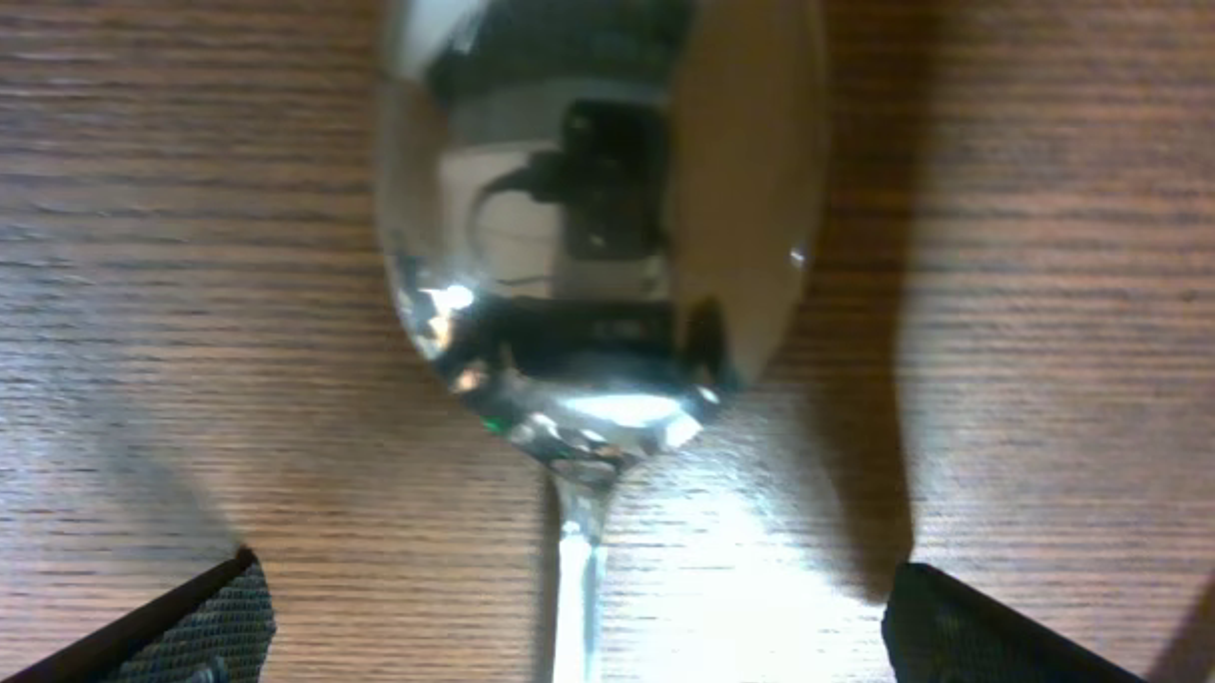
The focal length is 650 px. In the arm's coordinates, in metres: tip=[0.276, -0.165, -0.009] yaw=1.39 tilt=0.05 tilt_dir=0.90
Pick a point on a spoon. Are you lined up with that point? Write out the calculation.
Spoon: at (600, 160)
Going straight down, the gripper lands at: (567, 583)
Gap right in the image ≈ 0.002 m
Gap up in the image ≈ 0.063 m
Image right, in the arm's axes = (cos(yaw), sin(yaw)) = (cos(1.39), sin(1.39)) = (0.180, 0.984)
Image up, in the arm's axes = (-sin(yaw), cos(yaw)) = (-0.984, 0.180)
Move = gap right · image right + gap up · image up = 0.002 · (0.180, 0.984) + 0.063 · (-0.984, 0.180) = (-0.062, 0.013) m
Target = tip + move = (0.276, -0.165) + (-0.062, 0.013) = (0.214, -0.152) m
Length of the move = √((-0.062)² + 0.013²) = 0.063 m
Lined up (within 0.02 m)? 0.063 ≥ 0.02, so no
